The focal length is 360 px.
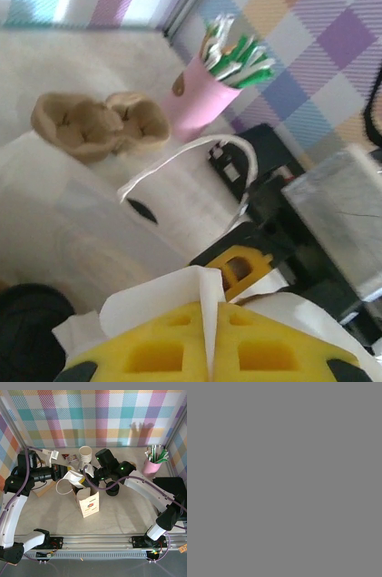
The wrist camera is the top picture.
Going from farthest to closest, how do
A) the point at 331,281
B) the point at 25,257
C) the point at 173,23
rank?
the point at 173,23 → the point at 25,257 → the point at 331,281

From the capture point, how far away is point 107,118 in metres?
0.545

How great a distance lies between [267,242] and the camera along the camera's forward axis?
0.528 feet

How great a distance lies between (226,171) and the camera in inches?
27.93

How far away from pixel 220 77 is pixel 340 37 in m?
0.305

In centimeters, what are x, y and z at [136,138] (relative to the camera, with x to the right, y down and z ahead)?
(-9.2, -9.0, 61.1)

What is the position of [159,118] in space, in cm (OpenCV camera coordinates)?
(-5.4, -12.5, 61.6)

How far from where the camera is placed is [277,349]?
2.75 inches

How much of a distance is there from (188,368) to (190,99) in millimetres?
622

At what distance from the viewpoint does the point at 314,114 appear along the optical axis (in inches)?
31.37

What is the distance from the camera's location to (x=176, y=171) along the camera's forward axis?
2.203ft

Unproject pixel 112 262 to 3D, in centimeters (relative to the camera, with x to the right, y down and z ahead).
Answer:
(-6.2, 5.6, 28.6)

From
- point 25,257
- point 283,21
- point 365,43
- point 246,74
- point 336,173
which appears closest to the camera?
point 336,173

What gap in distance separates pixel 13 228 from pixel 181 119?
17.63 inches

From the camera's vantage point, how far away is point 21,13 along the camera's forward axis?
637 millimetres

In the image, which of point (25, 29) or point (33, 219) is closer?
point (33, 219)

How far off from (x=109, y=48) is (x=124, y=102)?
222mm

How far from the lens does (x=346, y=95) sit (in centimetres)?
74.1

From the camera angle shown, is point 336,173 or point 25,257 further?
point 25,257

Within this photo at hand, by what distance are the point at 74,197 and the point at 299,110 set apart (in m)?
0.683

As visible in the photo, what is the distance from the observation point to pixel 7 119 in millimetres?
529

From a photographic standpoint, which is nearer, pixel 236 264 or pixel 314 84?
pixel 236 264
